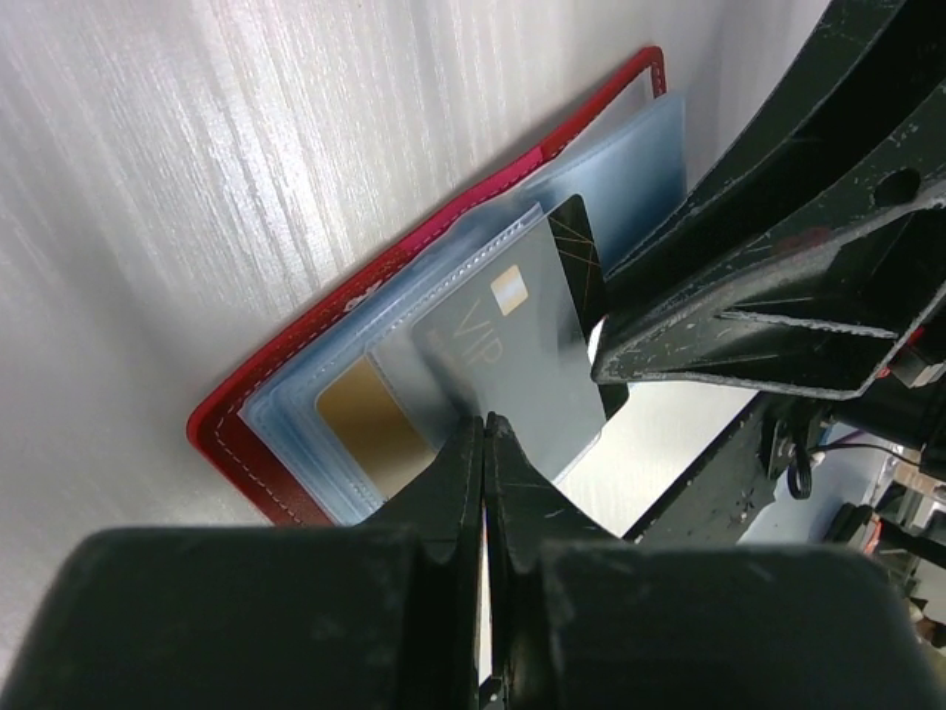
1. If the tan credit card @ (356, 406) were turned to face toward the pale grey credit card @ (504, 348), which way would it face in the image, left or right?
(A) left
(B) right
B
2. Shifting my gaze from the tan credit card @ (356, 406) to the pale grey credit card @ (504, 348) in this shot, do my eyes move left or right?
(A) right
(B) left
A
